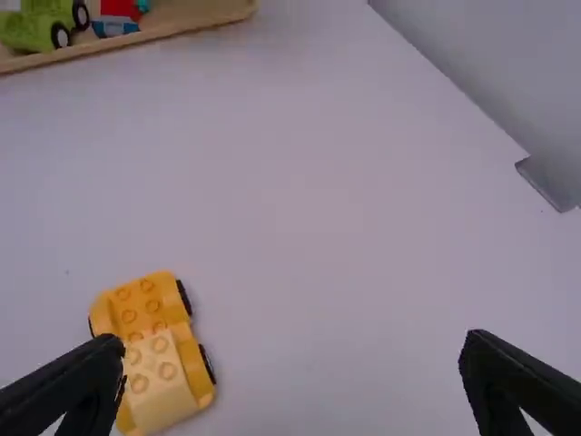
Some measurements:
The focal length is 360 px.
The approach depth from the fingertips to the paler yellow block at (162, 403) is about 6.2 centimeters.
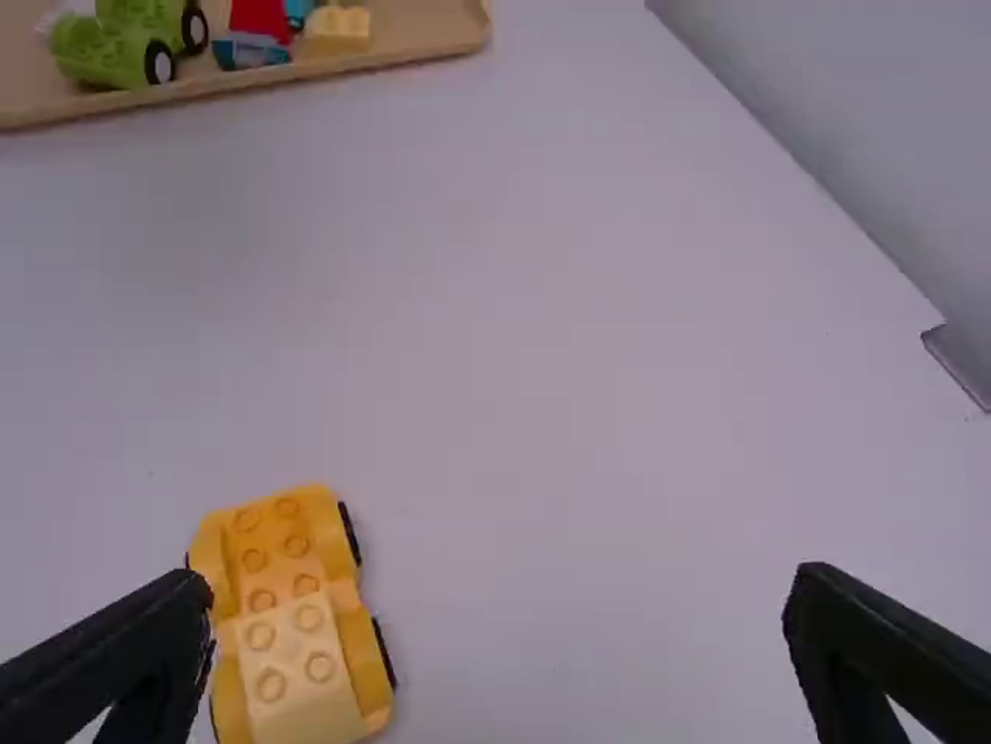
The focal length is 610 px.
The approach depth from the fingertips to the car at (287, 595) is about 9.1 centimeters.
